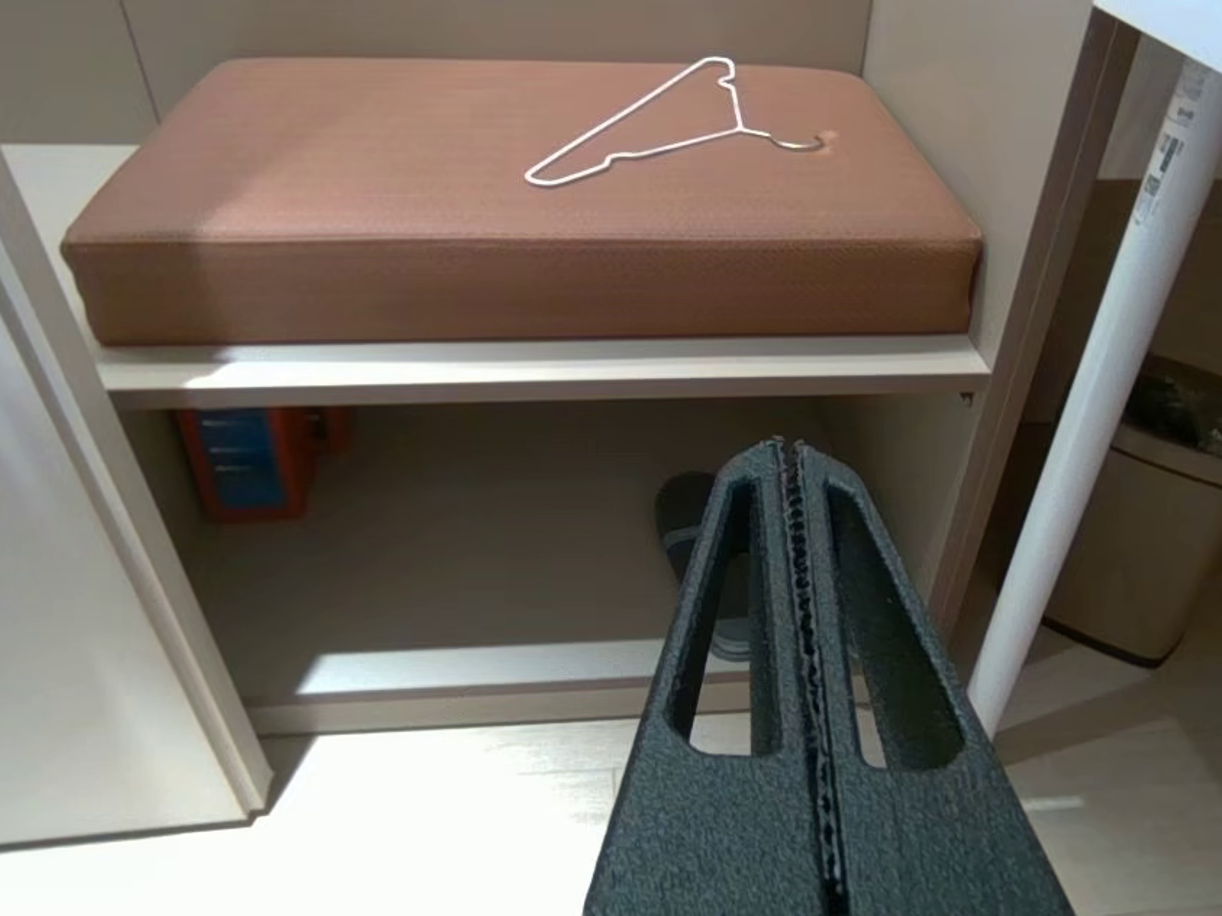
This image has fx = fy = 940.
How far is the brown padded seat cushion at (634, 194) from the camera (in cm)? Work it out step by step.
Real size ~ 67.1 cm
Edge pixels: (89, 204), (947, 189)
Apparent size = sqrt((947 - 89)**2 + (204 - 189)**2) = 858 px
Depth = focal length * real size / apparent size = 940 * 67.1 / 858 = 73.5 cm
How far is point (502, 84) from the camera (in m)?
0.93
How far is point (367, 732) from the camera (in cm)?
95.8
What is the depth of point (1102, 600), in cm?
105.0
